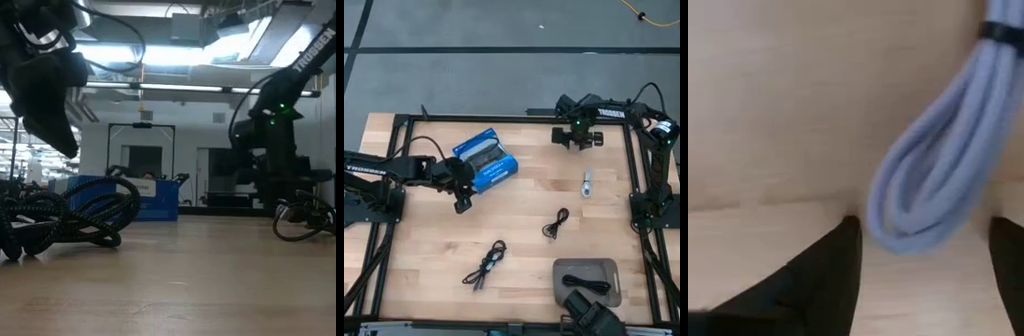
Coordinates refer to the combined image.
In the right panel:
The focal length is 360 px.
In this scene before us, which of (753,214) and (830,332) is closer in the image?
(830,332)

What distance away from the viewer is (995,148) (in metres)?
0.084

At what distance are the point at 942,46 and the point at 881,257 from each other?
0.059 meters

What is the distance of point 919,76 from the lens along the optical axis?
7.9 centimetres

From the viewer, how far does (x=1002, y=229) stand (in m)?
0.090

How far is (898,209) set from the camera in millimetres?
92

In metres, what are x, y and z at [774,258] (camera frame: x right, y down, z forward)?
(-0.023, 0.026, 0.105)

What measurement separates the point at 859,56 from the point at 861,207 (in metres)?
0.038

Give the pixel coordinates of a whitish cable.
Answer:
(960, 139)

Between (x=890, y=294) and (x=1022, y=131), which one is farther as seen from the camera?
(x=890, y=294)

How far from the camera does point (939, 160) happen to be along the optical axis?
0.086 metres

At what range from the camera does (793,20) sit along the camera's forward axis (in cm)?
7.7

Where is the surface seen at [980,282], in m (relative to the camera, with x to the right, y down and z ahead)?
(0.037, 0.034, 0.103)

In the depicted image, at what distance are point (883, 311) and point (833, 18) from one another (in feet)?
0.277

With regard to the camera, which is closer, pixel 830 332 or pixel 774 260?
pixel 830 332

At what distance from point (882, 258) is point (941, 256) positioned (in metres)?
0.017

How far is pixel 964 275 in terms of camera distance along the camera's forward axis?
0.102 m

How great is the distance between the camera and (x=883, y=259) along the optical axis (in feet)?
0.334
